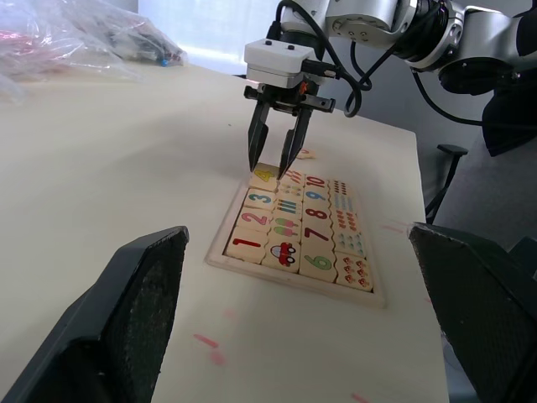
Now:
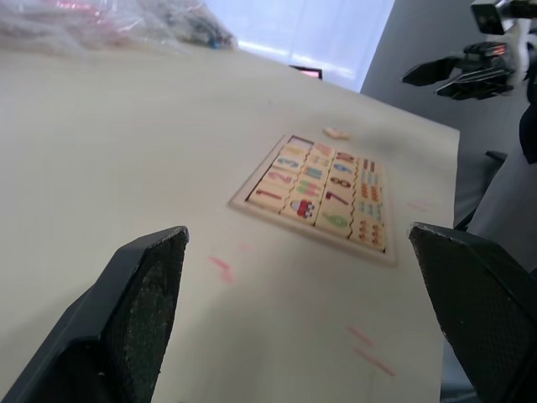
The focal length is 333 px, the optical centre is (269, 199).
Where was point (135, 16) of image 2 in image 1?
[73, 41]
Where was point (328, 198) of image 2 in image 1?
[307, 236]
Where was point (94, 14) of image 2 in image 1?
[26, 44]
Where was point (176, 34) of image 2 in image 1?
[121, 55]
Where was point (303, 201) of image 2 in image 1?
[283, 245]
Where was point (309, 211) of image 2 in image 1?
[291, 257]
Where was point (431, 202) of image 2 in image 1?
[405, 220]
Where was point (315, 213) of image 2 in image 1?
[297, 258]
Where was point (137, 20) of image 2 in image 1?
[76, 46]
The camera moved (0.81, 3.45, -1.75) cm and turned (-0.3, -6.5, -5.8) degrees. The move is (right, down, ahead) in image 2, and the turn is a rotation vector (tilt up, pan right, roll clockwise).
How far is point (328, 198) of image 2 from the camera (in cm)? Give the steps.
Same point in image 1: (307, 236)
Lens distortion: small
Without the rotation = (307, 236) rotated by (0.3, 6.5, 5.8) degrees = (342, 241)
Disparity in y = 241 - 198 = 43 px
Pixels from centre = 241 - 199 = 42 px
Depth = (focal length × move down - pixels from centre × move ahead) / disparity = (333 × 3.45 - 42 × (-1.75)) / 43 = (1148.85 - (-73.5)) / 43 = 1222.35 / 43 = 28.4 cm
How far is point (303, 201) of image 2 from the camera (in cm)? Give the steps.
Same point in image 1: (283, 245)
Lens distortion: small
Without the rotation = (283, 245) rotated by (0.3, 6.5, 5.8) degrees = (316, 247)
Disparity in y = 247 - 201 = 46 px
Pixels from centre = 247 - 199 = 48 px
Depth = (focal length × move down - pixels from centre × move ahead) / disparity = (333 × 3.45 - 48 × (-1.75)) / 46 = (1148.85 - (-84)) / 46 = 1232.85 / 46 = 26.8 cm
